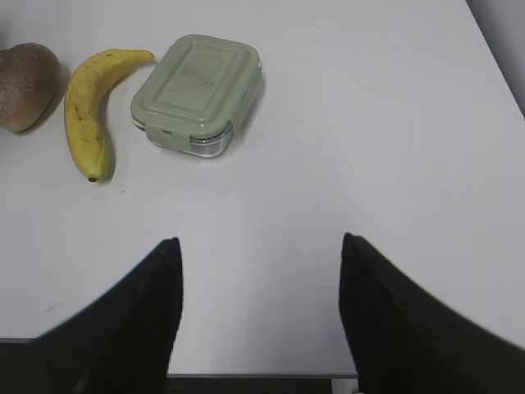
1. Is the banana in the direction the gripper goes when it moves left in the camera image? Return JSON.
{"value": "yes"}
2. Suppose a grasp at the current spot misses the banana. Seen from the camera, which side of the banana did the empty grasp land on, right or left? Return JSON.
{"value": "right"}
